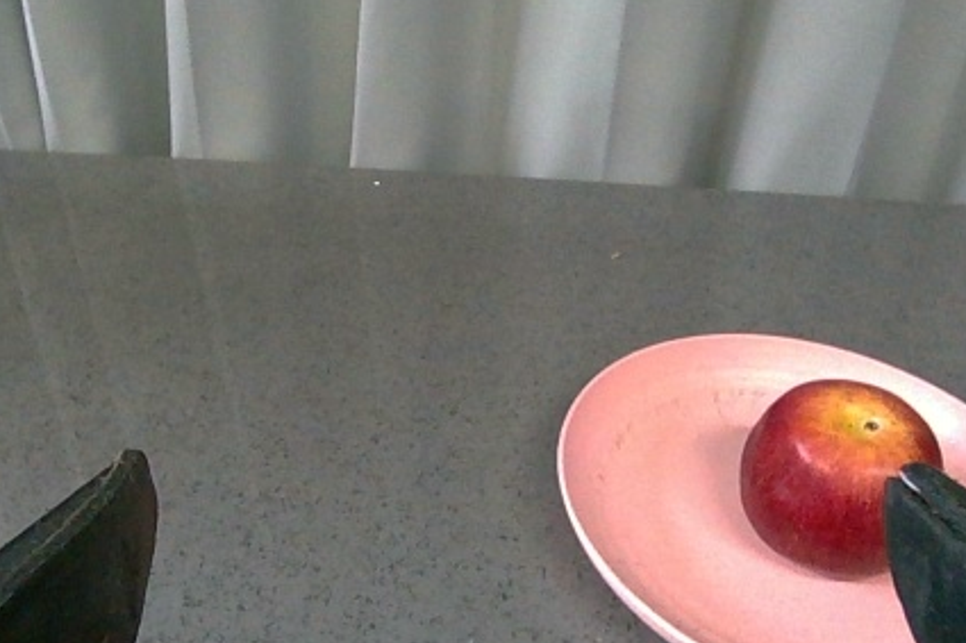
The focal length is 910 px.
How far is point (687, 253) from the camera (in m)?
0.633
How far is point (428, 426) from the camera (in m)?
0.472
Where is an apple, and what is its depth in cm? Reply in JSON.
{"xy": [821, 455], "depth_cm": 36.1}
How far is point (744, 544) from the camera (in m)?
0.399
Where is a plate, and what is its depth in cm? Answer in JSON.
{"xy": [660, 423], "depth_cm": 46.6}
